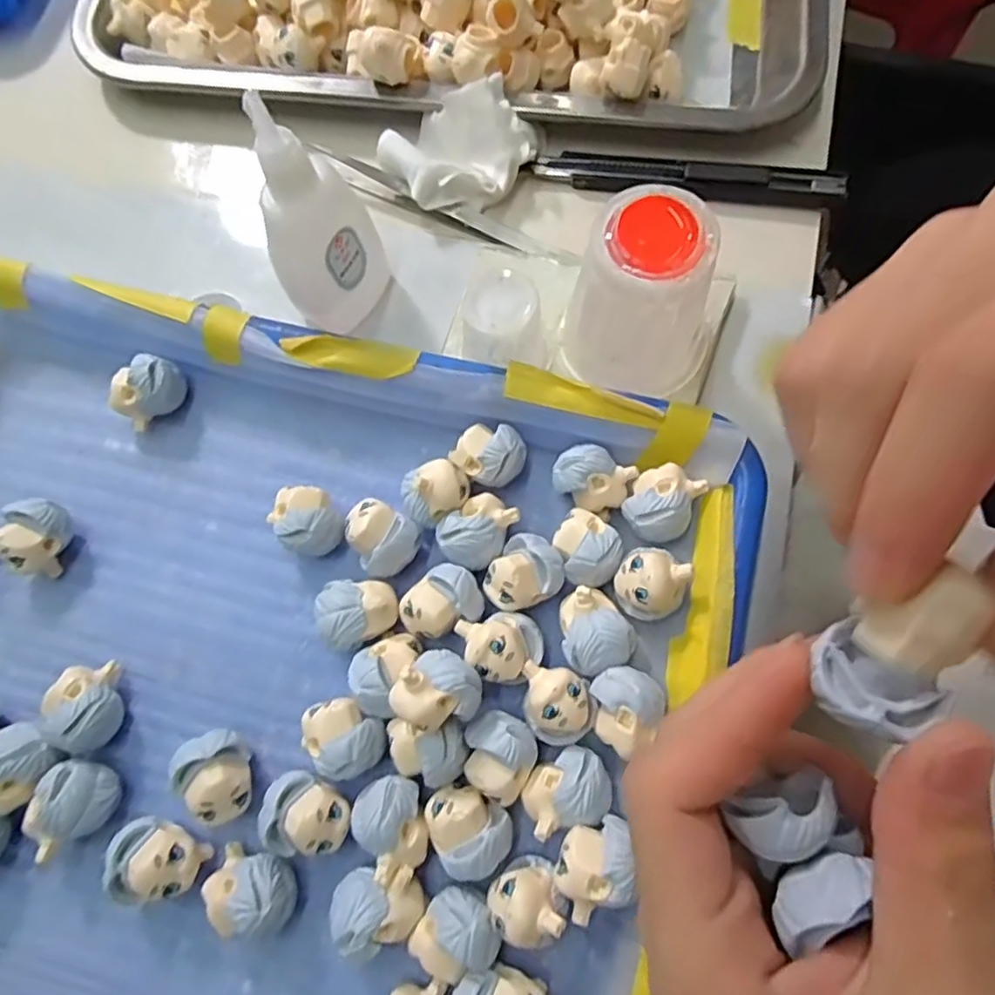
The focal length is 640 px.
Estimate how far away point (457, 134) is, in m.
0.266
